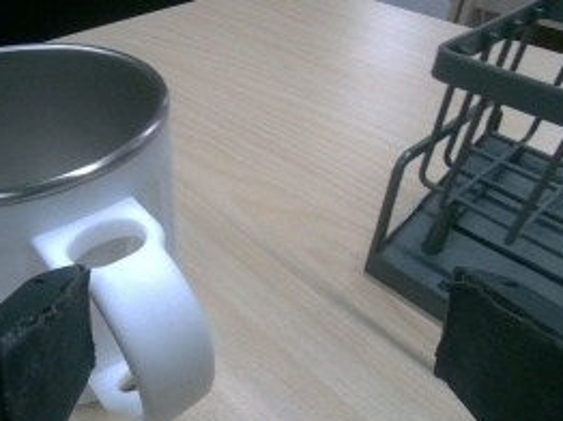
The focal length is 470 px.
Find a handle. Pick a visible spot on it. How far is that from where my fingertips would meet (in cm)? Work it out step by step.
Where the fingertips would meet: pixel (259, 284), depth: about 11.2 cm
Handle: pixel (162, 359), depth: about 10.2 cm
Ahead = object depth - fingertip depth = 10.2 - 11.2 = -1.0 cm
Right of the fingertips: about -2.2 cm
Down from the fingertips: about 1.6 cm
Total distance = sqrt(ahead^2 + right^2 + down^2) = sqrt((-1.0)^2 + (-2.2)^2 + 1.6^2) = 2.9 cm
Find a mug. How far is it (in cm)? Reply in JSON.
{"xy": [3, 151], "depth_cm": 14.0}
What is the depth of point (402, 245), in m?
0.210
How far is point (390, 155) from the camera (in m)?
0.291
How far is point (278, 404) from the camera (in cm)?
17.4
